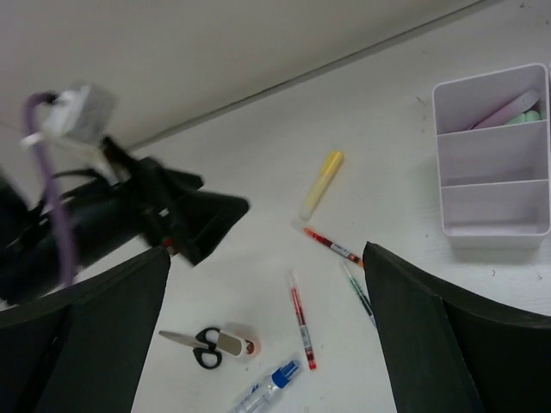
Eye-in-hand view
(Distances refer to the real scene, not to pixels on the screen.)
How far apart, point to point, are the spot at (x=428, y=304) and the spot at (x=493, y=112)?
37.1 cm
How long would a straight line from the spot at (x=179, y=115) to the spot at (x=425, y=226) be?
58.0 cm
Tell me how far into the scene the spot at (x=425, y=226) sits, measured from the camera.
44.2 cm
